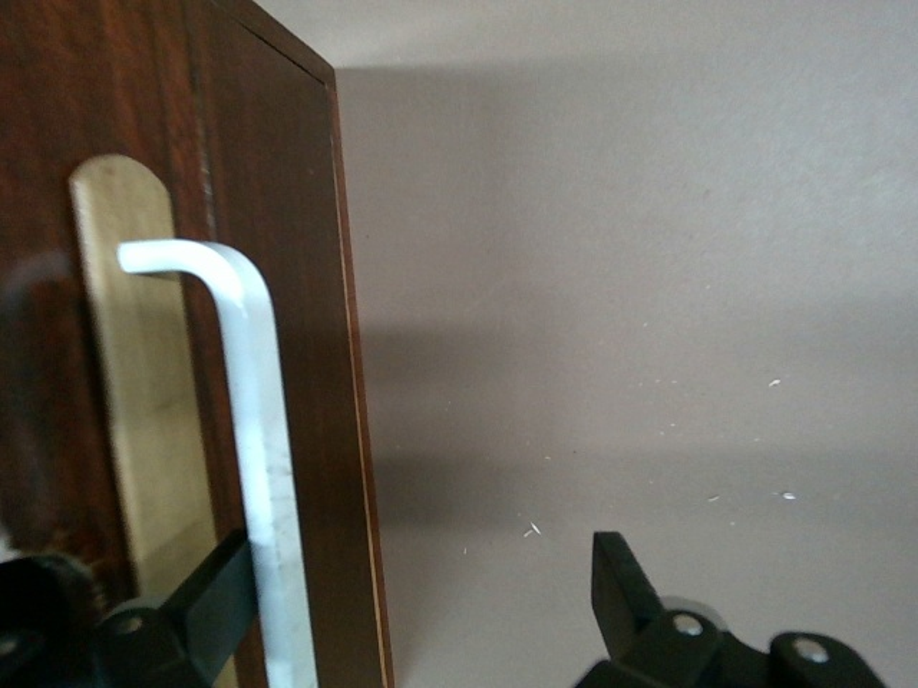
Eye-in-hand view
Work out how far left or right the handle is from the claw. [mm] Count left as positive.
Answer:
42
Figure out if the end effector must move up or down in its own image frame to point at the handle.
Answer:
up
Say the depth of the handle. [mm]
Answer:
127
